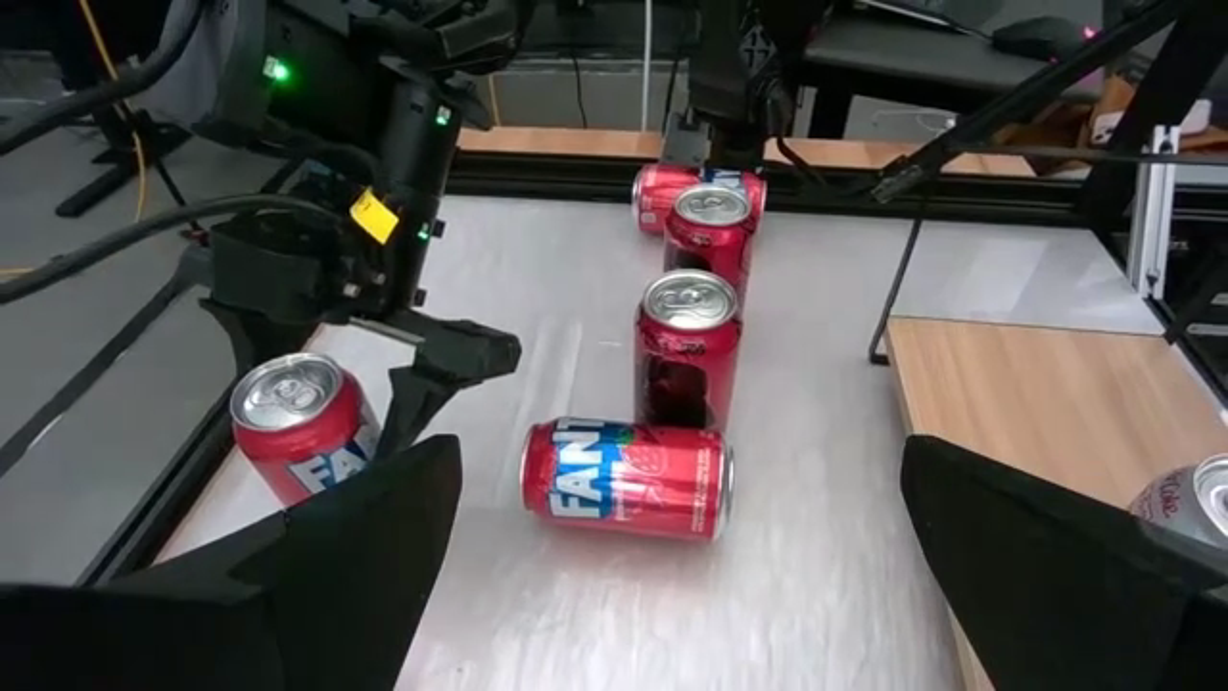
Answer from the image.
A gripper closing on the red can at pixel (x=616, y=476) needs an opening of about 62 mm.
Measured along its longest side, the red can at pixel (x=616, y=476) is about 119 mm.
